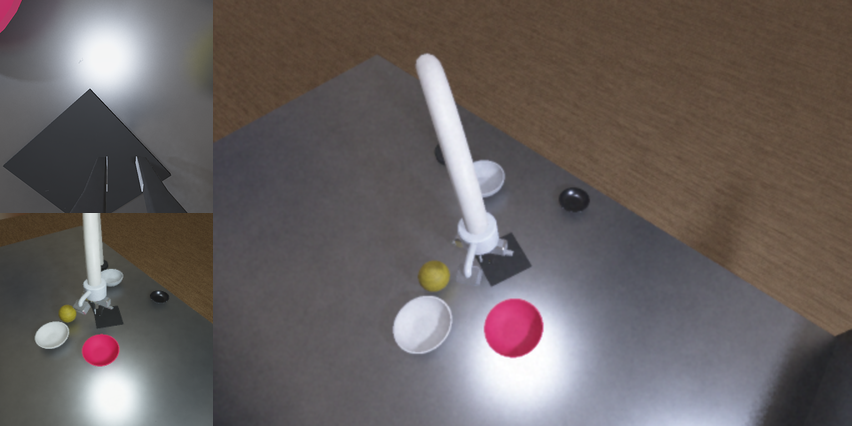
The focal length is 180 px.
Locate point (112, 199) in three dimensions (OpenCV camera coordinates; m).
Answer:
(0.005, 0.086, 0.165)

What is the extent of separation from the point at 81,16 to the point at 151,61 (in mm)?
54

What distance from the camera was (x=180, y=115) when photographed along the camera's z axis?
137 millimetres

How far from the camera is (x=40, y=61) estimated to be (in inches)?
4.86

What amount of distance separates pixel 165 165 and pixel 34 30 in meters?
0.145

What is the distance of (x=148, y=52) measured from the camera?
0.396 feet

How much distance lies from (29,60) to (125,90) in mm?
70

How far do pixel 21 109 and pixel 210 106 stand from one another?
0.144 m

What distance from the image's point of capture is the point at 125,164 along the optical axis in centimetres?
15.1

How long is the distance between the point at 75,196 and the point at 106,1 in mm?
159

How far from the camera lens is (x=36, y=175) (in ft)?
0.512

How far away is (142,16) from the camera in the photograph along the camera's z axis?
0.371ft

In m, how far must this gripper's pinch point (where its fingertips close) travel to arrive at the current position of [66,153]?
0.049

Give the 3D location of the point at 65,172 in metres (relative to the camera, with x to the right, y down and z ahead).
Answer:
(-0.035, 0.058, 0.155)

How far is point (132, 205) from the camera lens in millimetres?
172

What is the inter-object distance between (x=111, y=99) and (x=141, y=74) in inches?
1.11

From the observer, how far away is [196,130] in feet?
0.464

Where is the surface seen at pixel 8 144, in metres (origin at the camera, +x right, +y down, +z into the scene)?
(-0.081, 0.032, 0.148)

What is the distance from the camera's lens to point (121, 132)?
0.458 feet
